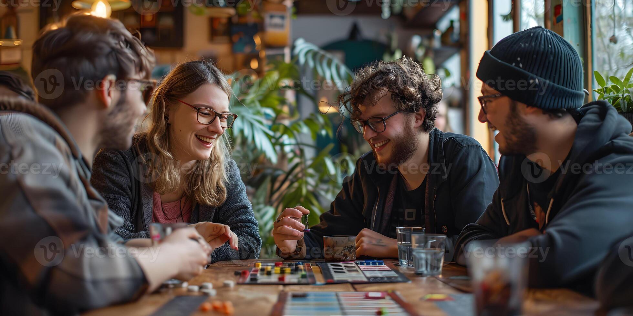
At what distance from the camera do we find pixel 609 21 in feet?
7.02

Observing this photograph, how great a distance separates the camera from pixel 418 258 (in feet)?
4.34

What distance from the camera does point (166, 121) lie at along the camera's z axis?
7.16 ft

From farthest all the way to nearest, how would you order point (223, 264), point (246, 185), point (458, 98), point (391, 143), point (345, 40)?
point (345, 40), point (458, 98), point (246, 185), point (391, 143), point (223, 264)

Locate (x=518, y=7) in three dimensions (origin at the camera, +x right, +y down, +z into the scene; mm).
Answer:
(1106, -827, 2664)

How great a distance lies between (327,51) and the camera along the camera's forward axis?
6.71 m

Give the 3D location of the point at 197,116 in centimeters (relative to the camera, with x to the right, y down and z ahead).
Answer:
(-50, -17, 206)

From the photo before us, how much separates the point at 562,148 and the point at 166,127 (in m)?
1.59

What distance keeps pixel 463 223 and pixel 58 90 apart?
1.39 m

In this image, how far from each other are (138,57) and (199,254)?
20.0 inches

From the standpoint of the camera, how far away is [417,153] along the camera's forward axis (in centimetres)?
208

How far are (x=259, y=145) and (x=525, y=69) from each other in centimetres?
213

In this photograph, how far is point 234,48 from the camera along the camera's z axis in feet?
18.4

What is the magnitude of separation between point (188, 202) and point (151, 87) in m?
0.97

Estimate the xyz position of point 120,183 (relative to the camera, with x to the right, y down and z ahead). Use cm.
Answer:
(-79, 10, 196)

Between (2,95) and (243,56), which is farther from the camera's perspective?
(243,56)

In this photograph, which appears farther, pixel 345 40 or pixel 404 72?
pixel 345 40

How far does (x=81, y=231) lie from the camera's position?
2.95 feet

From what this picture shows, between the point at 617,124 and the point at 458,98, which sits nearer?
the point at 617,124

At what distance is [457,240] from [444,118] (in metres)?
3.30

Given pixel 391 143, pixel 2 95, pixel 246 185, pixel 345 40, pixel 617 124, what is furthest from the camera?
pixel 345 40

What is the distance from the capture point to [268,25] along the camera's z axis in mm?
4230

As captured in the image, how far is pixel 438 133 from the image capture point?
7.04 feet
